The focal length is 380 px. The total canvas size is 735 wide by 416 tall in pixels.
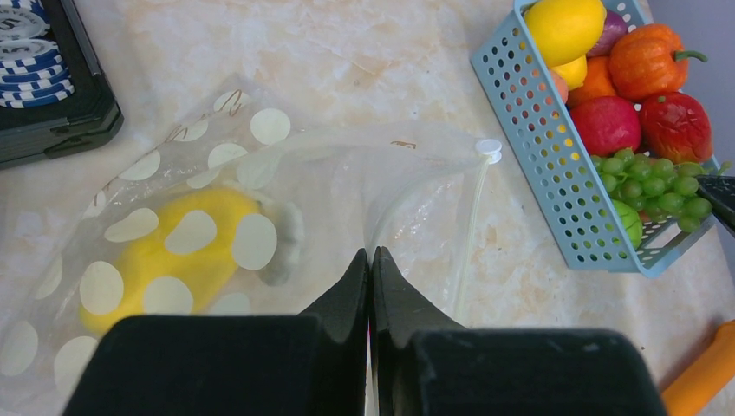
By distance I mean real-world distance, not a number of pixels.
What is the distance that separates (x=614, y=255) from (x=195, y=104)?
0.40 meters

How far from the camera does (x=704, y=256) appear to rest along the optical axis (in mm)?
526

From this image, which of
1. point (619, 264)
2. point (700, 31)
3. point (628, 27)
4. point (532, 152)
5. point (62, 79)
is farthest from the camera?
point (700, 31)

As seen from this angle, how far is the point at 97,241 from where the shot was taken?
0.24m

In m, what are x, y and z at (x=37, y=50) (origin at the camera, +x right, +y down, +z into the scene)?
(-0.199, -0.093, 0.220)

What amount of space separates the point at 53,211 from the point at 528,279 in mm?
410

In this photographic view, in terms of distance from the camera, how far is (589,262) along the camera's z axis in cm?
38.4

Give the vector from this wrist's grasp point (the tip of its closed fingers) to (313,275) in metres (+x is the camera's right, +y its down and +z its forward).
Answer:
(-0.050, 0.037, 0.163)

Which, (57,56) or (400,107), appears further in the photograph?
(400,107)

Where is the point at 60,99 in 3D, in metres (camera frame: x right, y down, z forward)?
(-0.184, -0.064, 0.218)

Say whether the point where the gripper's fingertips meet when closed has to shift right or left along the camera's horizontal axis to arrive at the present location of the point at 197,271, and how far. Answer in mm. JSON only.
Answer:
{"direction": "left", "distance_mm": 109}

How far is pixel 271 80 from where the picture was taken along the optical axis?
327mm

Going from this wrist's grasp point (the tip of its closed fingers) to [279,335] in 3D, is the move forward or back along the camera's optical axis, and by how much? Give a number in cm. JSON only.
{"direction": "back", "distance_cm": 11.6}

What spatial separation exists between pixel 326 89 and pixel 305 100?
2.4cm

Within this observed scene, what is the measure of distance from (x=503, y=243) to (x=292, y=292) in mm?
222

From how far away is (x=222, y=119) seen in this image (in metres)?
0.30

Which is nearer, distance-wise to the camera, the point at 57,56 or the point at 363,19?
the point at 57,56

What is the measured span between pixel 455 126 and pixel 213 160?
0.24 metres

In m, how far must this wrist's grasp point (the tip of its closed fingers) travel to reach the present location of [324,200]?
0.19

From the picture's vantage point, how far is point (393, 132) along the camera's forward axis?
1.205 ft

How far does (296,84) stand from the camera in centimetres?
33.5

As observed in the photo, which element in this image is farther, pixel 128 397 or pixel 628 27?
pixel 628 27

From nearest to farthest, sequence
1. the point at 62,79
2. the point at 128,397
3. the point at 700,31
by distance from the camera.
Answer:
the point at 128,397 → the point at 62,79 → the point at 700,31

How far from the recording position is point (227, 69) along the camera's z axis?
313 millimetres

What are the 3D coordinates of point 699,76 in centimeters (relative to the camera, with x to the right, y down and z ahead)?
(54.0, -21.8, 61.5)

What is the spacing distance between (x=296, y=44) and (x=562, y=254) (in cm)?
35.6

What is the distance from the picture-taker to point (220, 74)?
0.31 m
